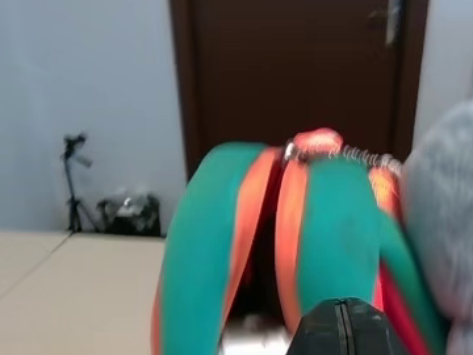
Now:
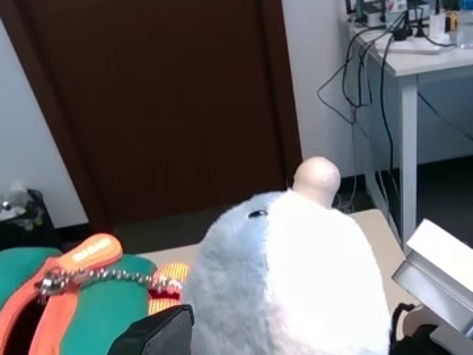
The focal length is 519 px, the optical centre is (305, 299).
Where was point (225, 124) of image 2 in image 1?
hidden
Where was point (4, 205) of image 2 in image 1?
[125, 203]
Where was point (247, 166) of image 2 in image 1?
hidden
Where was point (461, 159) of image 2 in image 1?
out of view
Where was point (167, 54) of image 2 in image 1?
[304, 103]
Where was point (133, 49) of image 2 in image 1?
[276, 93]
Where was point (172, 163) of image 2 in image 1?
hidden
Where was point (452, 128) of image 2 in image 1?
out of view
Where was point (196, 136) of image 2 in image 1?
hidden
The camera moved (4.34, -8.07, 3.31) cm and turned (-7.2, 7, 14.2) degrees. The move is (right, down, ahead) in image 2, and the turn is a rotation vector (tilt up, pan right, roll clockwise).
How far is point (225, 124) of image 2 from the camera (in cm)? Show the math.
Match in image 1: hidden, so can't triangulate
Depth by eye ~ 222.7 cm
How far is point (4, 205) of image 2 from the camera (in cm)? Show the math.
Match in image 1: (125, 203)
Lens distortion: small
Corrected for the turn = (125, 203) rotated by (7.2, -7, -14.2) degrees = (16, 187)
Parallax in y = 187 - 205 = -18 px
Pixels from centre = 187 - 299 = -112 px
Depth = (focal length * move down - pixels from centre * move ahead) / parallax = (519 * (-8.07) - (-112) * 3.31) / (-18) = (-4188.33 - (-370.72)) / (-18) = -3817.61 / (-18) = 212.1 cm
